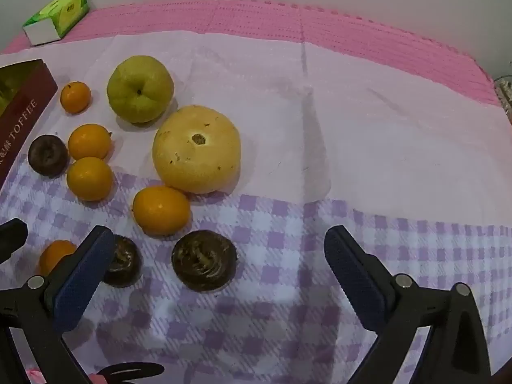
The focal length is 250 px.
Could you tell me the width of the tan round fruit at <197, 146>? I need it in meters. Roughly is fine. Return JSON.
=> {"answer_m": 0.06}
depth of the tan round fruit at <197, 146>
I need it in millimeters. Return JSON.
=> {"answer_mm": 170}
